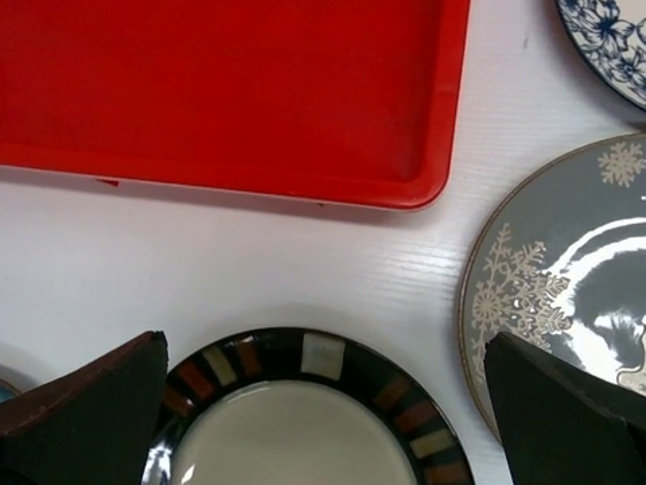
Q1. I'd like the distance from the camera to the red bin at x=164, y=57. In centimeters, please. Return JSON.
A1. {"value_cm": 37.4}

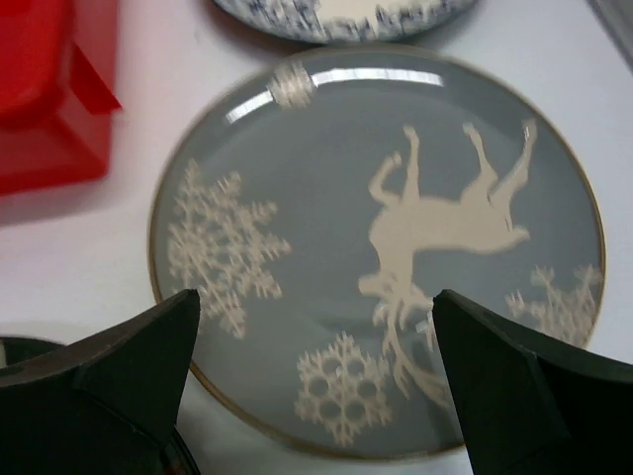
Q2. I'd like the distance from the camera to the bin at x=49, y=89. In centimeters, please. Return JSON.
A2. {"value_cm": 15.5}

